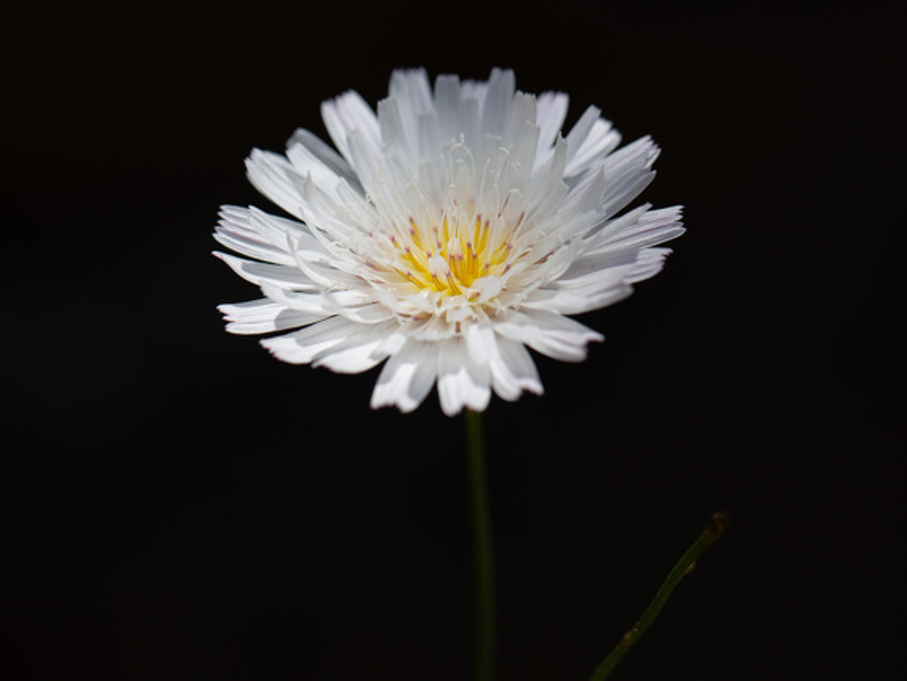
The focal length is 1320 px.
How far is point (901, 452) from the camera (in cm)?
16.0
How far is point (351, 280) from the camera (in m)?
0.117
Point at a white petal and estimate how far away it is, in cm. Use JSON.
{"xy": [264, 316], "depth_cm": 11.0}
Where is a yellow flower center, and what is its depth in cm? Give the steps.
Location: (448, 253)
Edge pixels: (400, 258), (511, 247)
Span in pixels = sqrt((511 - 400)^2 + (258 - 247)^2) = 112 px
Actual span: about 1.0 cm
Distance from the camera = focal length * actual span / span in pixels = 1320 * 1.0 / 112 = 11.8 cm
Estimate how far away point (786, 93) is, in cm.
16.2
